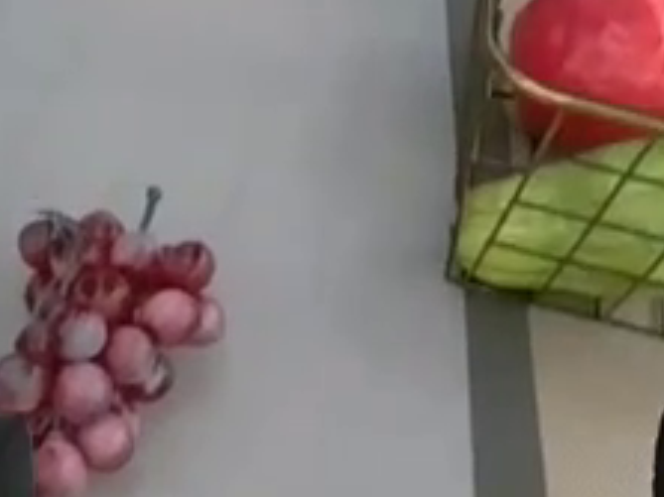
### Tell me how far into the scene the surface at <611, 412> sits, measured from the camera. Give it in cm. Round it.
36 cm.

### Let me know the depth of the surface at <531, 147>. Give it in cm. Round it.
45 cm.

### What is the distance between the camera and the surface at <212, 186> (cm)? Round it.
40 cm.

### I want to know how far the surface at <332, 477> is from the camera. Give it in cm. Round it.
32 cm.

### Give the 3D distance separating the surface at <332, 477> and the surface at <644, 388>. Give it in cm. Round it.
13 cm.

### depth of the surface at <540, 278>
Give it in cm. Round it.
37 cm.

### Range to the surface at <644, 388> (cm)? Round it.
37 cm.

